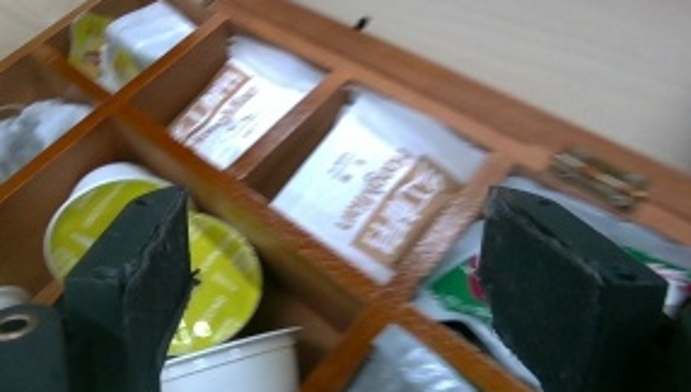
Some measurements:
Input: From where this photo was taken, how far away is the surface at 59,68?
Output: 201 millimeters.
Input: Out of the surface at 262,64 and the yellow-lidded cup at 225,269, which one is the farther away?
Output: The surface at 262,64.
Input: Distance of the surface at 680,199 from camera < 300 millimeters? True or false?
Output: True.
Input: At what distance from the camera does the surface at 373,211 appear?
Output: 168 millimeters.
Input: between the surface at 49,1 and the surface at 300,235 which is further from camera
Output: The surface at 49,1.
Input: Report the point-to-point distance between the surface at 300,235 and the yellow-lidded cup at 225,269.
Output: 24 millimeters.
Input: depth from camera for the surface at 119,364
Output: 66 millimeters.
